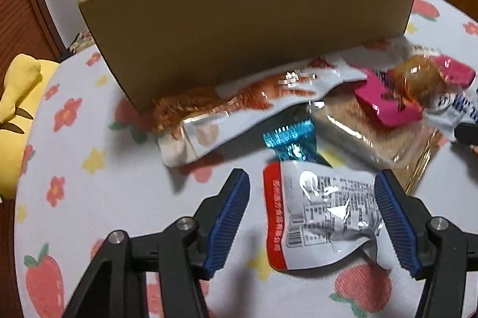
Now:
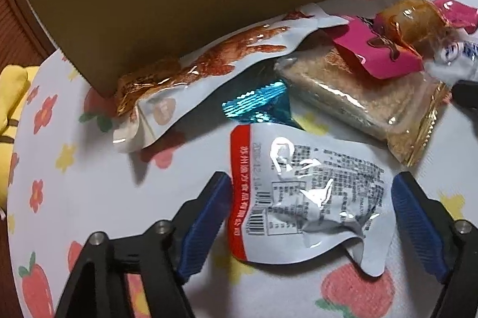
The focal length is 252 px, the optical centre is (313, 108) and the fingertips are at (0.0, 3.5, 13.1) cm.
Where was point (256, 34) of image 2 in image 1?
[289, 77]
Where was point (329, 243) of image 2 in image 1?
[350, 247]
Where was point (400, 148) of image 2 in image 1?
[401, 180]
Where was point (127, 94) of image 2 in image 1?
[169, 113]
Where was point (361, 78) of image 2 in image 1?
[374, 124]
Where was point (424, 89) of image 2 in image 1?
[422, 135]
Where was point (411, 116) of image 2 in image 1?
[411, 156]
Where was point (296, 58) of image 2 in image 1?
[324, 103]
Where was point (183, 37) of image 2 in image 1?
[218, 69]
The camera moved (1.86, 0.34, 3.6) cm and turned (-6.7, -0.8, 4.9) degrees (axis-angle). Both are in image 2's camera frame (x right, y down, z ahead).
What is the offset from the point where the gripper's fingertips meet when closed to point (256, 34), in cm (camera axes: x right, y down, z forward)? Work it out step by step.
In image 1: (289, 77)
Lens distortion: too large to triangulate
Depth by eye: about 15.5 cm
Right of the camera: about -3.7 cm
Down from the camera: about -4.8 cm
From the fingertips = (right, down, depth) - fingertips = (-3.7, -4.8, 15.5) - (0.0, 3.5, 13.1) = (-3.7, -8.3, 2.4) cm
If I closed now, would that point be between the fingertips? no
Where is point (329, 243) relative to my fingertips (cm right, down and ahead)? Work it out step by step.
In image 1: (350, 247)
Lens distortion: too large to triangulate
Depth by eye: about 9.5 cm
Right of the camera: about 0.7 cm
Down from the camera: about 5.7 cm
From the fingertips = (right, down, depth) - fingertips = (0.7, 5.7, 9.5) - (0.0, 3.5, 13.1) = (0.7, 2.2, -3.6) cm
If I closed now, would that point be between the fingertips? maybe
